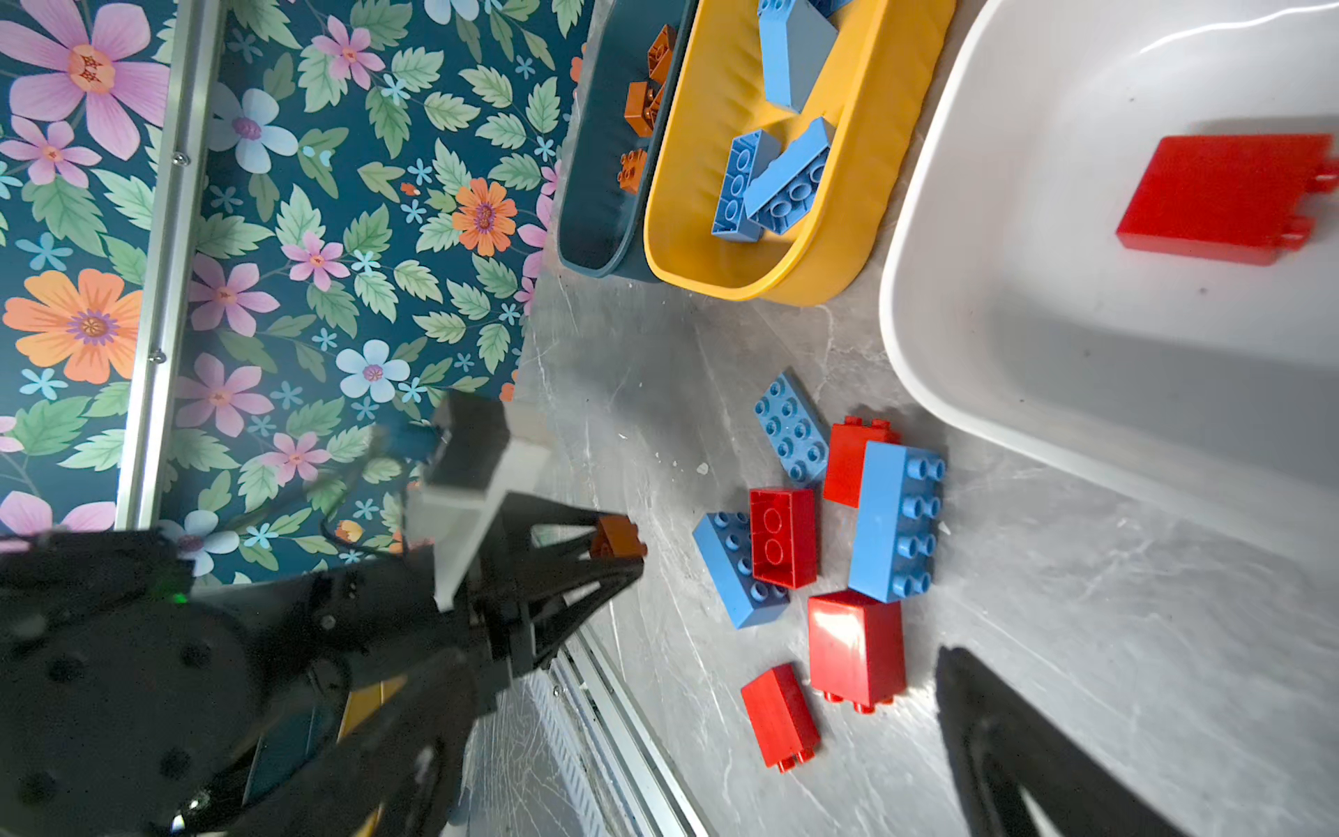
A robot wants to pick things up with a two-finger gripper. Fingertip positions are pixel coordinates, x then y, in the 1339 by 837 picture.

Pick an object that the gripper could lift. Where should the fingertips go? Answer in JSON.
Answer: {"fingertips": [[760, 478], [762, 640]]}

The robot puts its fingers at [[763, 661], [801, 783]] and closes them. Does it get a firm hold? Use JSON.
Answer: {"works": true}

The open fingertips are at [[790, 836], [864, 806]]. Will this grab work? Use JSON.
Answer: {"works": false, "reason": "misses"}

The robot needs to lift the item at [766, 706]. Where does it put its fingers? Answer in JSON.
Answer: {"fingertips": [[733, 681], [849, 762]]}

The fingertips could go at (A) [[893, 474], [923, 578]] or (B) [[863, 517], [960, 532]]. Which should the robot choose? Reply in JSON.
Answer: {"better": "B", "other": "too_narrow"}

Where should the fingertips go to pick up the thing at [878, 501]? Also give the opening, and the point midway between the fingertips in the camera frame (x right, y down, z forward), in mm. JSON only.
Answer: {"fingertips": [[851, 509], [979, 550]], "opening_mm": 61, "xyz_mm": [102, 52, 220]}

